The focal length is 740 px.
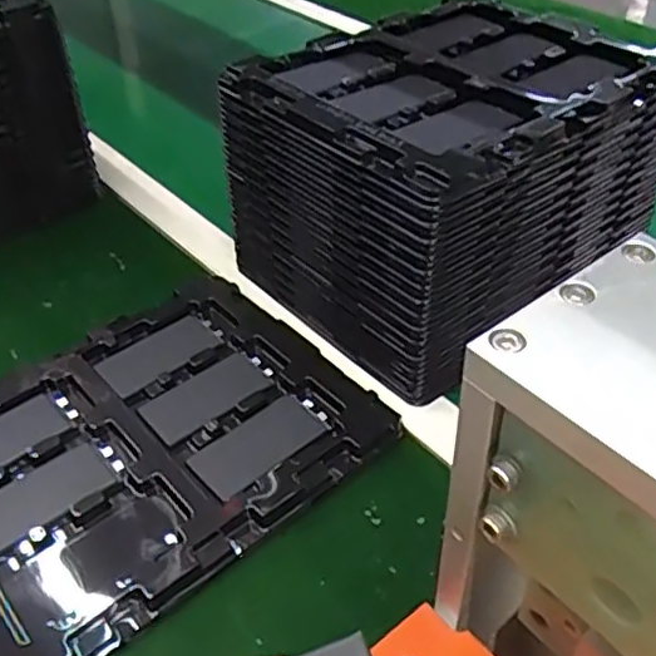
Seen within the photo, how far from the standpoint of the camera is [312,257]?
20.15 inches

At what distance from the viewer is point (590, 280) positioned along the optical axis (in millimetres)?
210

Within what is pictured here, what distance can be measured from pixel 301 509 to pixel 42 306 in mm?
305

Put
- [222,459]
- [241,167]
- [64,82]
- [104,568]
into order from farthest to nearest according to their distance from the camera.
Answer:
1. [64,82]
2. [241,167]
3. [222,459]
4. [104,568]

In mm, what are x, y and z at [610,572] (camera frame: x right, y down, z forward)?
(75, 65, 194)

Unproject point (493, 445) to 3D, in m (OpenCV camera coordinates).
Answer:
(0.047, 0.033, 0.207)

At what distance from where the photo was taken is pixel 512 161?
42.6 centimetres

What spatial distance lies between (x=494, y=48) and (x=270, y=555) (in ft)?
1.285

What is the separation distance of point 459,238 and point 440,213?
0.031 metres

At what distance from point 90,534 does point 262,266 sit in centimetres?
24.1

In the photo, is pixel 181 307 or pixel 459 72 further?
pixel 181 307

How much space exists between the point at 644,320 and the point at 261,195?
0.384 m

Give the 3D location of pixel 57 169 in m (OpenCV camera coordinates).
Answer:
(-0.281, -0.164, 0.774)

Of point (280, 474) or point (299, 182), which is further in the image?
point (299, 182)

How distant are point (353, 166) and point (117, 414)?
227 mm

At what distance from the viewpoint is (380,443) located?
46.6cm

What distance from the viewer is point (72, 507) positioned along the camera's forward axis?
17.34 inches

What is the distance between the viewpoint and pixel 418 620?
27.5 cm

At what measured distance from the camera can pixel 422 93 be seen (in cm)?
48.7

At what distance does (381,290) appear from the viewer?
0.474 m

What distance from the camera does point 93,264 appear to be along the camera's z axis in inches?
25.33

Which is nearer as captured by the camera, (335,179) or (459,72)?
(335,179)

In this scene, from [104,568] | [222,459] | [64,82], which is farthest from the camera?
[64,82]
